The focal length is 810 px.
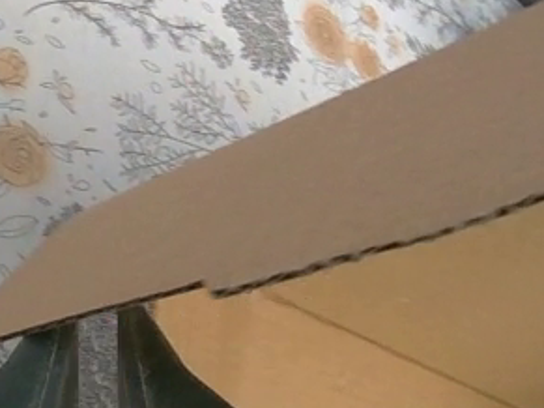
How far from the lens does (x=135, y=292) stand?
0.377 ft

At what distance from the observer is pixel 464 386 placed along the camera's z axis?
1.083 ft

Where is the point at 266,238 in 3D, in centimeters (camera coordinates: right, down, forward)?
(-0.1, 0.5, 11.0)

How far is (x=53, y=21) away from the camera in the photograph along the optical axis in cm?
35.5

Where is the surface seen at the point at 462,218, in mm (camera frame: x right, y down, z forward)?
(19, 2, 89)

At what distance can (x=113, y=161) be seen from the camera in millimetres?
360

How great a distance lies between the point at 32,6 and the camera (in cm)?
34.9

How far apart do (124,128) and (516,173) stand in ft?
0.970

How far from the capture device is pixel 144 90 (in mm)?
387

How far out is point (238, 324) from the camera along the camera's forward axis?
0.223 m

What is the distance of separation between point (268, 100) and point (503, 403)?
19.9cm

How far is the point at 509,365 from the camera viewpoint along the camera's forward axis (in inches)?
12.56

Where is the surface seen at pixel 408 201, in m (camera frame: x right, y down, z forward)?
(0.015, 0.000, 0.099)

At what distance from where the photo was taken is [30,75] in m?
0.337
